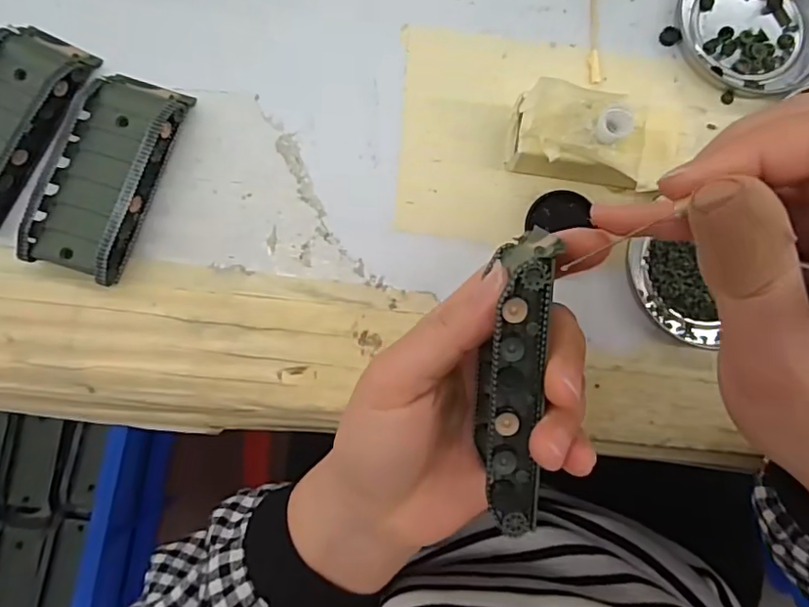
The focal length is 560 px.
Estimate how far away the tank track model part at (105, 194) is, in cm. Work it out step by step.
Opposite edges: (141, 80), (62, 267)
True span ~ 9.6 cm
Apparent span = sqrt((141 - 62)**2 + (267 - 80)**2) = 203 px
Depth = focal length * true span / apparent span = 560 * 9.6 / 203 = 26.5 cm
